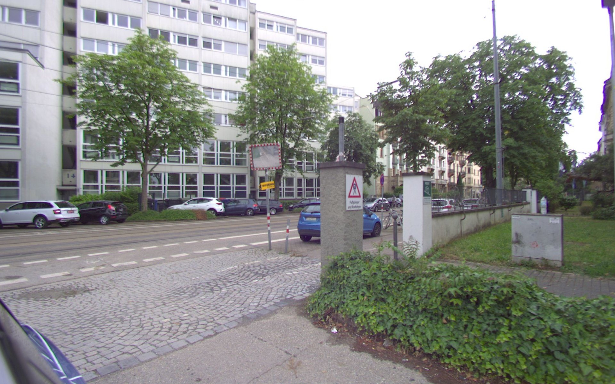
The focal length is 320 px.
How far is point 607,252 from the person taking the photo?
21.7ft

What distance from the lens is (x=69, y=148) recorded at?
103 ft

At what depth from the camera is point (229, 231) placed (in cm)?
1467

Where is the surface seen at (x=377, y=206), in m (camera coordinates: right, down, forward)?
(7.65, 1.52, 32.66)

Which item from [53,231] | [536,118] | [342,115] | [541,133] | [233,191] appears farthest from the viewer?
[233,191]

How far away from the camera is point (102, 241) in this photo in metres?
11.5

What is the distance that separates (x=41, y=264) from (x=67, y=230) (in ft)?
36.2

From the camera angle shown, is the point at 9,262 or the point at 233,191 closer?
the point at 9,262

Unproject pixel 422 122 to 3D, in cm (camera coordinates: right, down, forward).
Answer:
(635, -351, 1686)

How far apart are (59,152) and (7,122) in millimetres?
4373

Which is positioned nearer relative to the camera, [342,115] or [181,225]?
[342,115]

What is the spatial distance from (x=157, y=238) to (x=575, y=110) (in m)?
36.6

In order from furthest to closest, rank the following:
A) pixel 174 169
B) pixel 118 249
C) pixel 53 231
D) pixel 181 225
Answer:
pixel 174 169, pixel 181 225, pixel 53 231, pixel 118 249

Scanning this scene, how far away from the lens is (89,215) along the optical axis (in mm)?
19143

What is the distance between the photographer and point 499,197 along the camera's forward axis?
1392 cm

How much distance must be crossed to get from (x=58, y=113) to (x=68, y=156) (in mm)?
4943

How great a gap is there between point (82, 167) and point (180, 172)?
8.76 m

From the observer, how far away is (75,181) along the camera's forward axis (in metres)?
30.5

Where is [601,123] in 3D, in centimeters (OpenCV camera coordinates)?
(6047, -1324, 6465)

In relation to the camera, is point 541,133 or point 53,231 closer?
point 53,231

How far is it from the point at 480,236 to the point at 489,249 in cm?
241

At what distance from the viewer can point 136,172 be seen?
31.7 meters

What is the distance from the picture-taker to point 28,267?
7.49 meters
